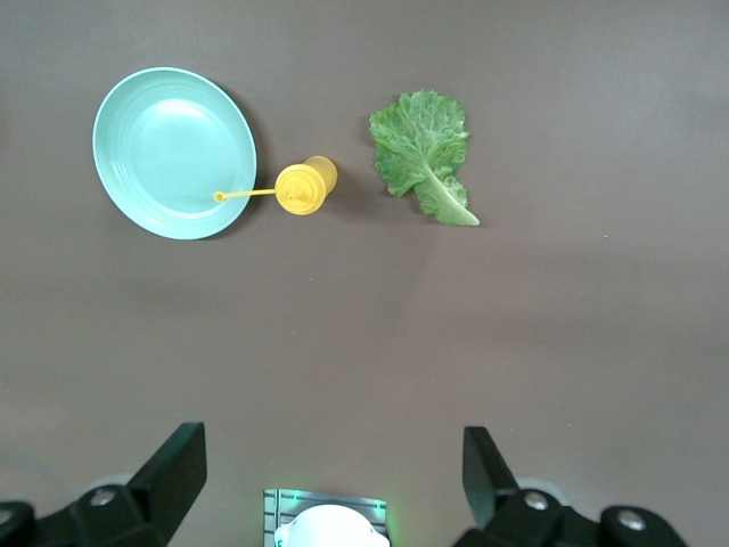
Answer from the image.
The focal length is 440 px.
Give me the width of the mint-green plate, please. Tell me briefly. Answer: The width across the mint-green plate works out to 20.0 centimetres.
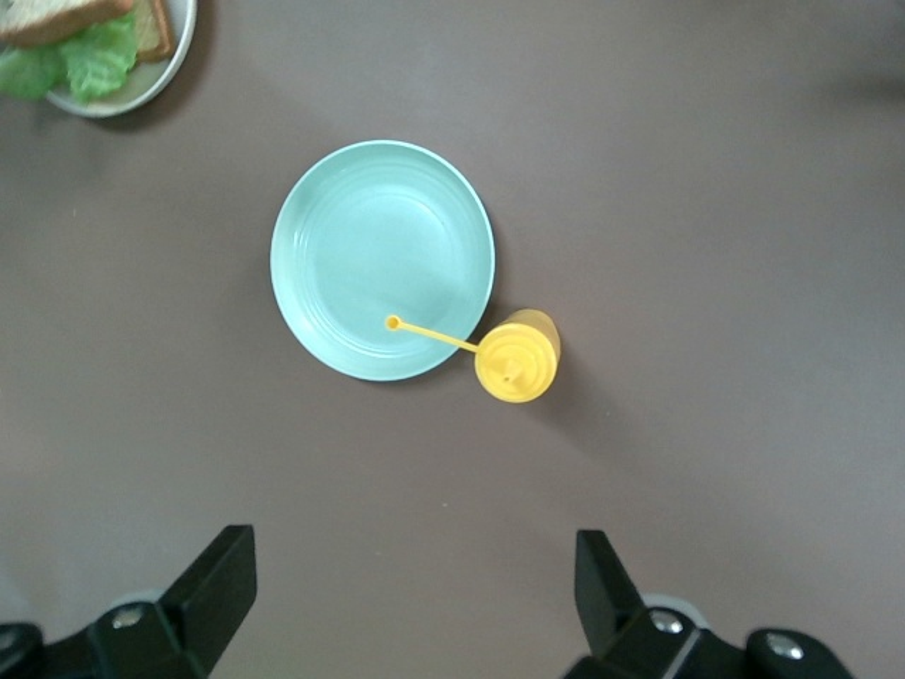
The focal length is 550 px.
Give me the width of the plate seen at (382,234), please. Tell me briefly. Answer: The width across the plate seen at (382,234) works out to 19.8 centimetres.
